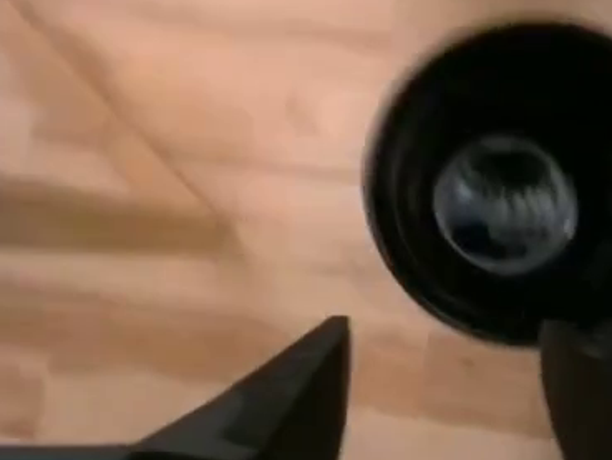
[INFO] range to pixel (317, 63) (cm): 28.8
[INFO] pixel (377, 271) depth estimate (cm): 27.4
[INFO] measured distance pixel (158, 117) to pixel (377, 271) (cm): 14.3
